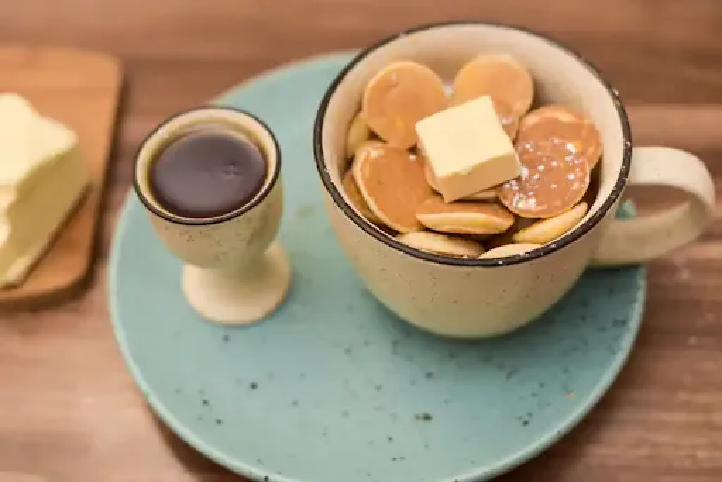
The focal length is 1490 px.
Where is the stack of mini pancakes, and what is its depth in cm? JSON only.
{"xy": [484, 212], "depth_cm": 49.6}
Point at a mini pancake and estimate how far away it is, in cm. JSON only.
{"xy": [464, 216], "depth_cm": 49.0}
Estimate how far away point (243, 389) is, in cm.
52.2
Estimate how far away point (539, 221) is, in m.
0.495
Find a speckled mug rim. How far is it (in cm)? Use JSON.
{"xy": [471, 261], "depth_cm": 46.9}
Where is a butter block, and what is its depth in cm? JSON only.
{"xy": [467, 148], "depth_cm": 49.6}
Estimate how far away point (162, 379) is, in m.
0.523
